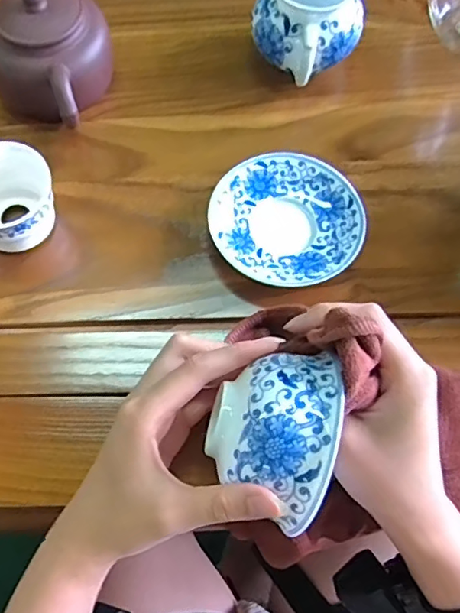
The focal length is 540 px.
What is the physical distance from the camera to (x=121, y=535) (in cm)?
24.9

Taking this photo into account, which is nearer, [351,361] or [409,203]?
[351,361]

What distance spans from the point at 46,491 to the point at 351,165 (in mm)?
314

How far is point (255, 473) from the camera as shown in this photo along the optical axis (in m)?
0.237

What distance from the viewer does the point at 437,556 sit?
0.912 ft

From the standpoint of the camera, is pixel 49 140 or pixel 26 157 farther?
pixel 49 140

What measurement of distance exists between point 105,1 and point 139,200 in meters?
0.208

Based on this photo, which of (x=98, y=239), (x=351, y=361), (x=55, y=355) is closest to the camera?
(x=351, y=361)

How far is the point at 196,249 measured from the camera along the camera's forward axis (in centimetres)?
37.9

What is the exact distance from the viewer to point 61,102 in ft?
1.234

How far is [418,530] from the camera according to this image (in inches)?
10.86

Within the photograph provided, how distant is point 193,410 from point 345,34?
302mm

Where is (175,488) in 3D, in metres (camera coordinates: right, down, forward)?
(-0.026, 0.087, 0.248)

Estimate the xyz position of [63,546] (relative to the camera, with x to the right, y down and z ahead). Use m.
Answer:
(-0.084, 0.122, 0.256)

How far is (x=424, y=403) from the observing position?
0.269 metres

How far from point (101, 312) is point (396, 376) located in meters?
0.192

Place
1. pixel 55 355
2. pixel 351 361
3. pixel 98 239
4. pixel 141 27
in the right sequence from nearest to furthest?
pixel 351 361 → pixel 55 355 → pixel 98 239 → pixel 141 27

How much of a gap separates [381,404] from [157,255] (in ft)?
0.600

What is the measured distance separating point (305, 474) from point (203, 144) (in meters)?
0.278

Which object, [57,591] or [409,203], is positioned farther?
[409,203]

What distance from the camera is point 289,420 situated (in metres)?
0.236

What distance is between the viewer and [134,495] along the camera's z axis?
0.248 m

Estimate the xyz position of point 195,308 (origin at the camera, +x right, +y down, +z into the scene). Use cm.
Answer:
(-2.4, 0.2, 36.2)
